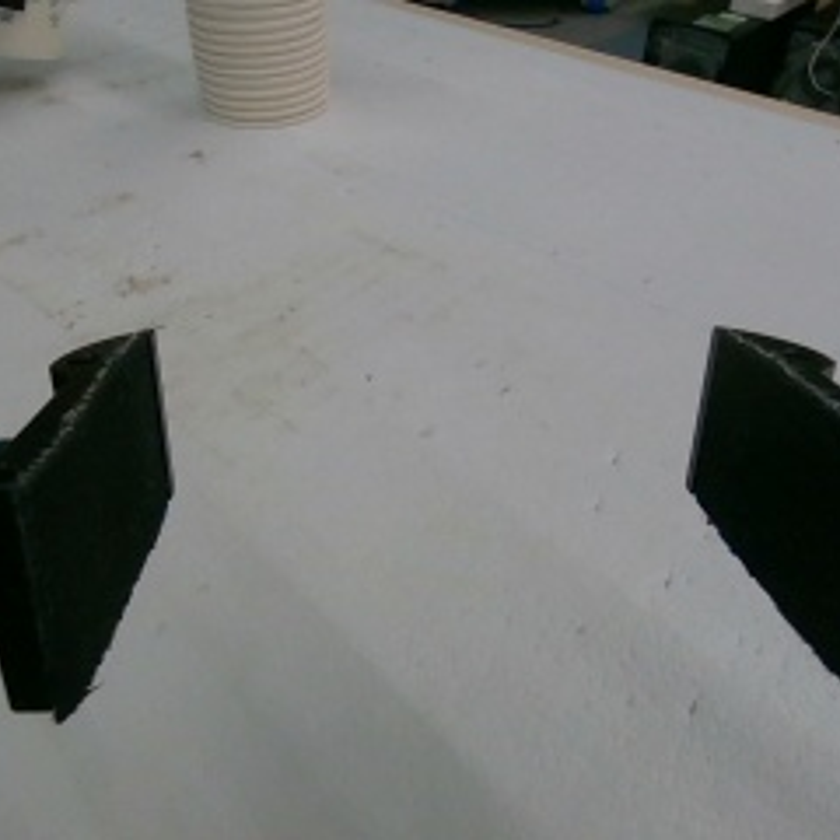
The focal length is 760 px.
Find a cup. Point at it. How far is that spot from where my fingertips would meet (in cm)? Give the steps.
Where the fingertips would meet: pixel (430, 463), depth ≈ 11.2 cm
Cup: pixel (260, 47), depth ≈ 37.6 cm
Forward = object depth - fingertip depth = 37.6 - 11.2 = 26.4 cm
Right of the fingertips ≈ -6.3 cm
Down from the fingertips ≈ -19.1 cm
Straight-line distance = √(forward² + right² + down²) = √(26.4² + (-6.3)² + (-19.1)²) = 33.2 cm
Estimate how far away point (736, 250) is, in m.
0.30
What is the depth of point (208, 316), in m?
0.28
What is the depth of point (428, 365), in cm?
25.5
